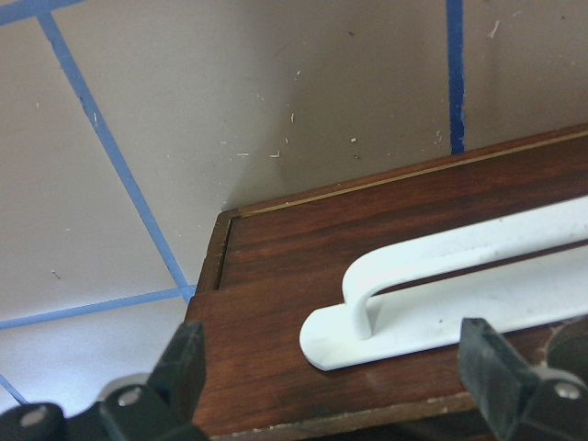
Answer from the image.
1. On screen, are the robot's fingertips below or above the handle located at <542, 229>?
Below
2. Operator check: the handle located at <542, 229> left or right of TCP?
Right
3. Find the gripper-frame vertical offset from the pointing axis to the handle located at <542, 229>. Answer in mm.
Up: 32 millimetres
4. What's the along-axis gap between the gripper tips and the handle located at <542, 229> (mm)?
18 millimetres
